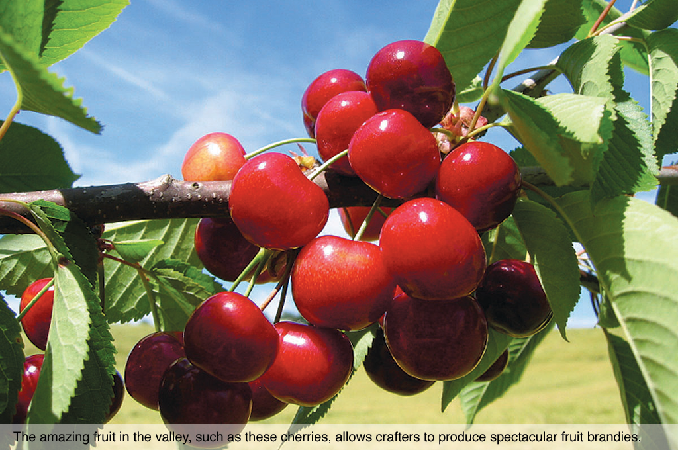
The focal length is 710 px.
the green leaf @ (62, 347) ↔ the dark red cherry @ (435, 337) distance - 0.081 m
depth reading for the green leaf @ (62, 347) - 0.151 m
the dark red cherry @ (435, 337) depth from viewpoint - 0.160 m
